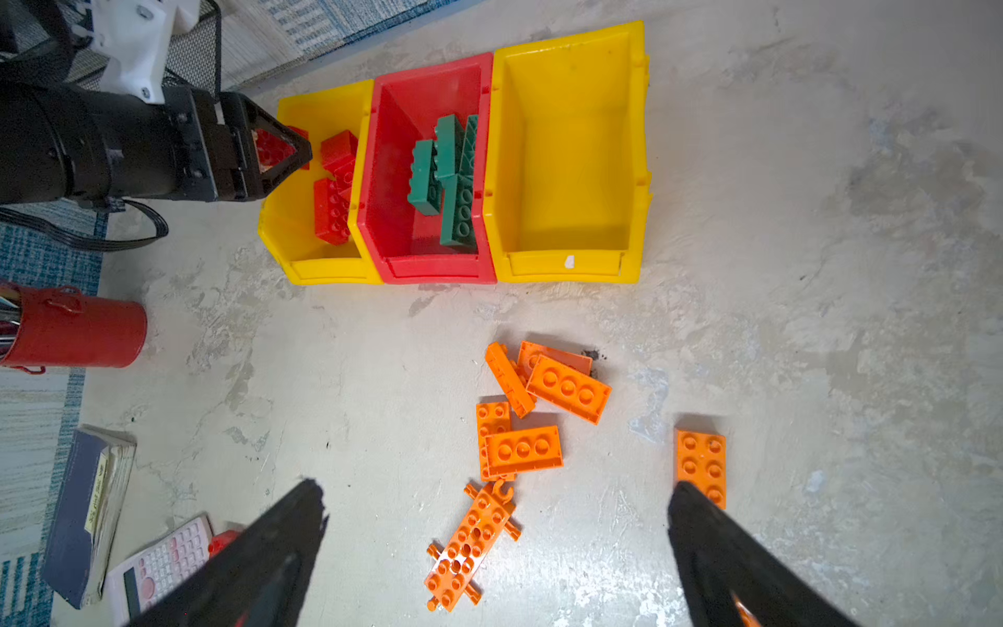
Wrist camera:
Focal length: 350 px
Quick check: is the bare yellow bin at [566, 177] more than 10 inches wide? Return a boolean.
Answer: False
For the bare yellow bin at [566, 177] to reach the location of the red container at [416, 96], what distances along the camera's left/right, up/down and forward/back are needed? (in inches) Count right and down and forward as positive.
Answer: [-5.8, -2.9, 0.1]
